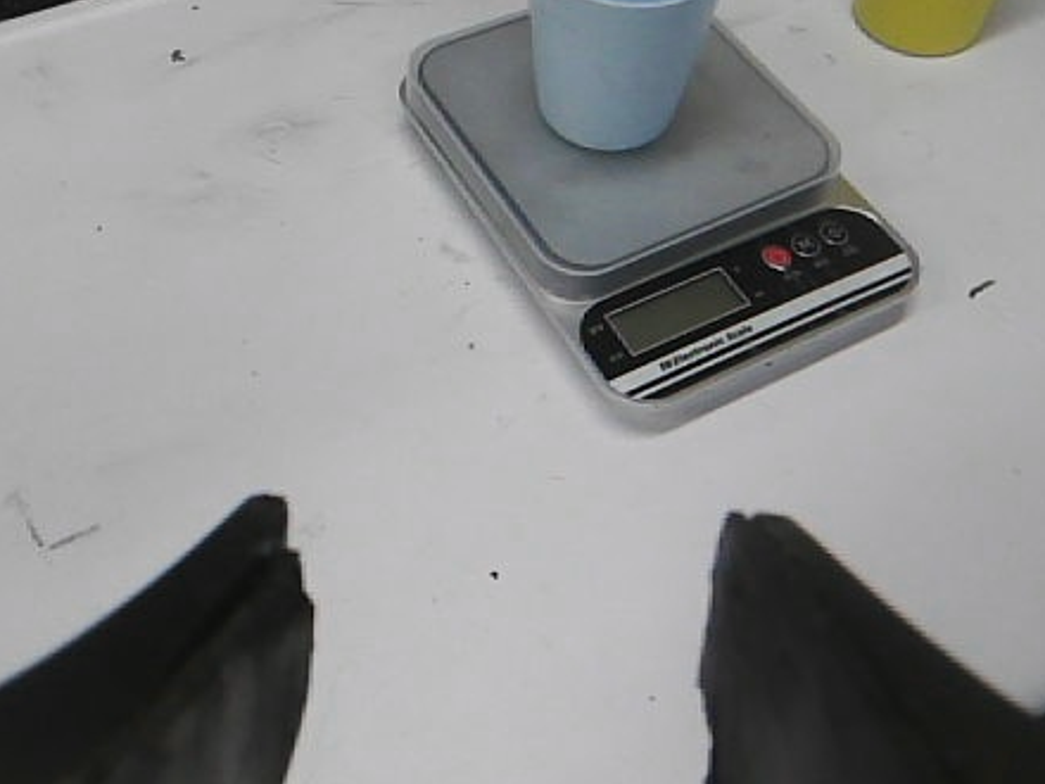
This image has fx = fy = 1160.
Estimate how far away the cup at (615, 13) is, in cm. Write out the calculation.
Actual span ≈ 6.5 cm
Edges: (530, 13), (711, 13)
Apparent span = 711 - 530 = 181 px
Distance from the camera = focal length · actual span / apparent span = 1160 · 6.5 / 181 = 41.7 cm
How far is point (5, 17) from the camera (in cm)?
56.6
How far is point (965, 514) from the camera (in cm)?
41.9
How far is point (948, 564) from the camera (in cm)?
40.7
